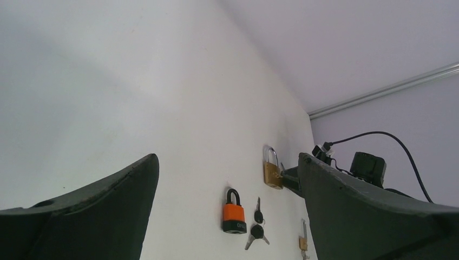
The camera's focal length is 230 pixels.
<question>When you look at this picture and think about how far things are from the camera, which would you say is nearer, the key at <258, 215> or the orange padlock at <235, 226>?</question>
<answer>The orange padlock</answer>
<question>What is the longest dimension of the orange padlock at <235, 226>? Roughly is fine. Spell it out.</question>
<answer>Seven centimetres</answer>
